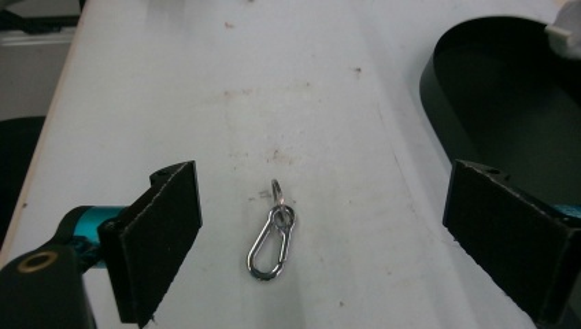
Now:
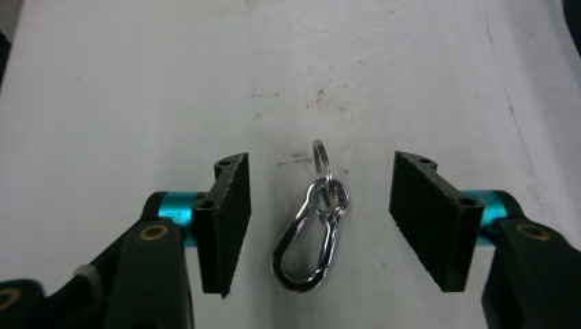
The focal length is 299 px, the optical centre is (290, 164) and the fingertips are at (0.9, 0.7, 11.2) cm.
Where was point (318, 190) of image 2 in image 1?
[276, 213]
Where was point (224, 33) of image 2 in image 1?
[209, 115]
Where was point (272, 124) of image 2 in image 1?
[244, 173]
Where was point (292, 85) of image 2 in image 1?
[257, 148]
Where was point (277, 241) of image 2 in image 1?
[251, 248]
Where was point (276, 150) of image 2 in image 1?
[247, 190]
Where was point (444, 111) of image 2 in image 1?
[355, 161]
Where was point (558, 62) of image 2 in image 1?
[420, 130]
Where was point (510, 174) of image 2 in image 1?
[396, 197]
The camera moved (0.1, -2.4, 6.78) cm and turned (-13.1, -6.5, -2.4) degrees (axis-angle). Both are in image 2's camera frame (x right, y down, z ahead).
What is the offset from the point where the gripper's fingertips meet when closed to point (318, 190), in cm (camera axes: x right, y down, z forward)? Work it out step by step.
In image 1: (276, 213)
Lens distortion: small
Corrected for the turn = (276, 213) rotated by (13.1, 6.5, 2.4) degrees = (309, 144)
Shift in y = 144 - 190 = -46 px
Pixels from centre = 144 - 164 = -20 px
Depth = (focal length × move down - pixels from centre × move ahead) / shift = (299 × (-2.4) - (-20) × 6.78) / (-46) = (-717.6 - (-135.6)) / (-46) = -582 / (-46) = 12.7 cm
Right of the camera = (x - centre x) × depth / focal length = (318 - 290) × 12.7 / 299 = 1.2 cm
Down from the camera = (y - centre y) × depth / focal length = (190 - 164) × 12.7 / 299 = 1.1 cm
Offset = (right, down, depth) - fingertips = (1.2, 1.1, 12.7) - (0.9, 0.7, 11.2) = (0.3, 0.4, 1.5) cm
Between the fingers? maybe
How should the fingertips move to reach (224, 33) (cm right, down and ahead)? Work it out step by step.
In image 1: (209, 115)
Lens distortion: small
Corrected for the turn = (209, 115) rotated by (13.1, 6.5, 2.4) degrees = (244, 40)
Shift in x = 244 - 224 = 20 px
Pixels from centre = 244 - 290 = -46 px
Depth = (focal length × move right - pixels from centre × move ahead) / shift = (299 × 0.1 - (-46) × 6.78) / 20 = (29.9 - (-311.88)) / 20 = 341.78 / 20 = 17.1 cm
Right of the camera = (x - centre x) × depth / focal length = (224 - 290) × 17.1 / 299 = -3.8 cm
Down from the camera = (y - centre y) × depth / focal length = (33 - 164) × 17.1 / 299 = -7.5 cm
Offset = (right, down, depth) - fingertips = (-3.8, -7.5, 17.1) - (0.9, 0.7, 11.2) = (-4.7, -8.2, 5.9) cm
Between the fingers? no
